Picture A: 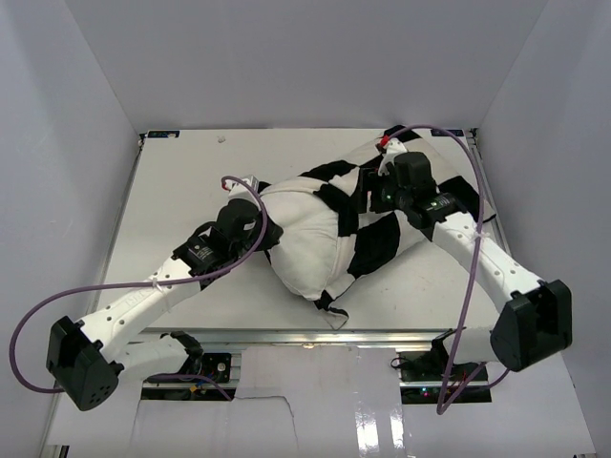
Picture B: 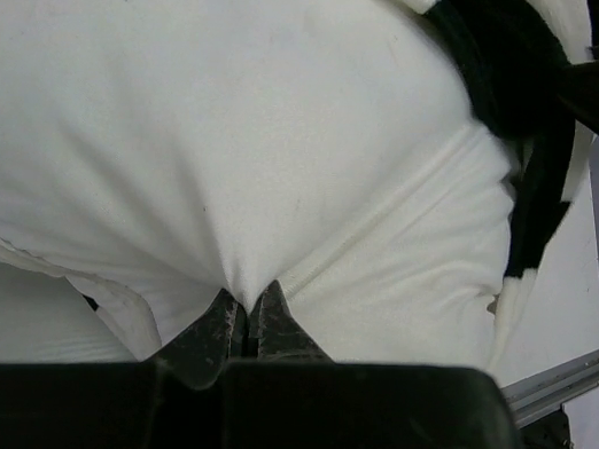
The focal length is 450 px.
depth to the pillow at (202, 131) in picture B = 0.14 m.
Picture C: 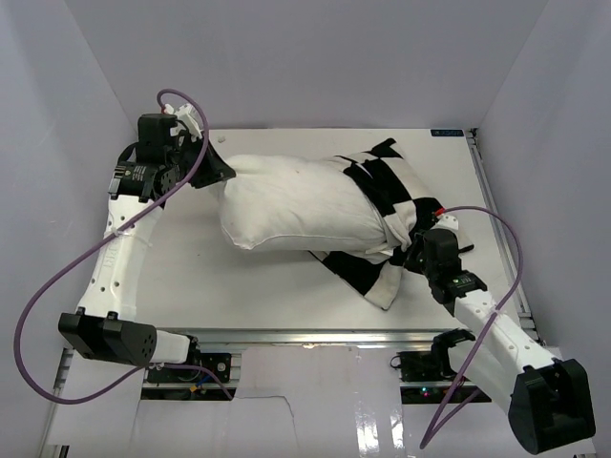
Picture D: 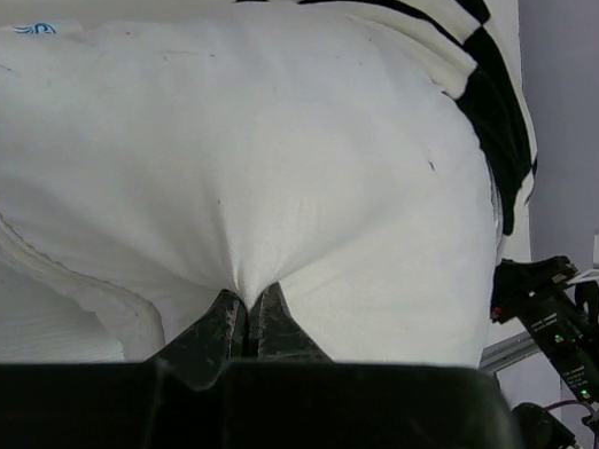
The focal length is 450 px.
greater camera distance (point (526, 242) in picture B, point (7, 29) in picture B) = Point (526, 242) in picture B.
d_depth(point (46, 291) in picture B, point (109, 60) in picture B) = 0.14 m.
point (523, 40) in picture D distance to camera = 0.82 m.
